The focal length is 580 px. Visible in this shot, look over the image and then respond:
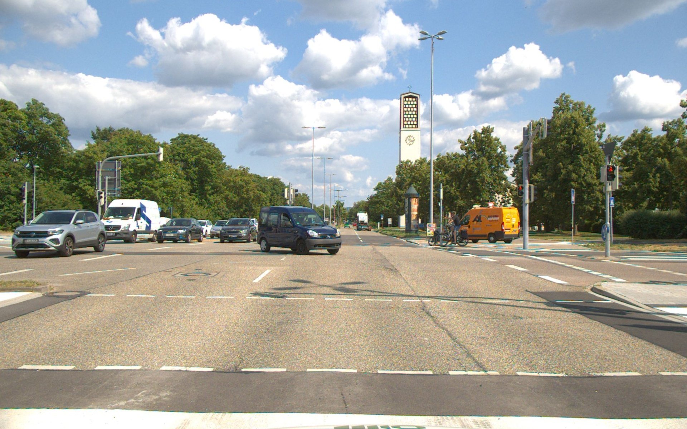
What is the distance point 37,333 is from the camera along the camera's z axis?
23.5 ft

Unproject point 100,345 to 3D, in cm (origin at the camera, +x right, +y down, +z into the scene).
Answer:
(-281, 144, 652)

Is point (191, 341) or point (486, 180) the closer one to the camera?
point (191, 341)

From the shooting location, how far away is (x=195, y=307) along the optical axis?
9.01m

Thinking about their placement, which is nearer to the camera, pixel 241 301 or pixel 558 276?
pixel 241 301

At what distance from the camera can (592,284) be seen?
12.5 m

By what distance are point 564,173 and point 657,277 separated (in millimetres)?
41939

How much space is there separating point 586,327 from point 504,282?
4.94 m

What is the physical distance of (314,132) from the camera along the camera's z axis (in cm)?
5803

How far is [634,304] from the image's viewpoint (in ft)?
32.9

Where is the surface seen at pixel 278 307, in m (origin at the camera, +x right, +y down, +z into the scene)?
(-1.13, 1.47, 9.28)

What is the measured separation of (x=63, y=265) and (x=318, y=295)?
32.1 ft

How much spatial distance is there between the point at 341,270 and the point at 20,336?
30.2ft

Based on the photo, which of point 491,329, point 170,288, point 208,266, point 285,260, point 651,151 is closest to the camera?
point 491,329

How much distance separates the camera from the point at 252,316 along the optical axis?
8.44m

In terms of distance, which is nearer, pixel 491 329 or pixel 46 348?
pixel 46 348

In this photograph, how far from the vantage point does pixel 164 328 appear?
24.5 ft

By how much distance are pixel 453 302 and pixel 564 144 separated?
162 feet

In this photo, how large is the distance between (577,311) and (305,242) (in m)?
13.0

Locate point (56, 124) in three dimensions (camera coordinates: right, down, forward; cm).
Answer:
(-3116, -874, 6158)

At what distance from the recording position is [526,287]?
12188 millimetres

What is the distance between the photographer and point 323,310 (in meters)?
9.09

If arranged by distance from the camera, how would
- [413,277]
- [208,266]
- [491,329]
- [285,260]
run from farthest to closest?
1. [285,260]
2. [208,266]
3. [413,277]
4. [491,329]
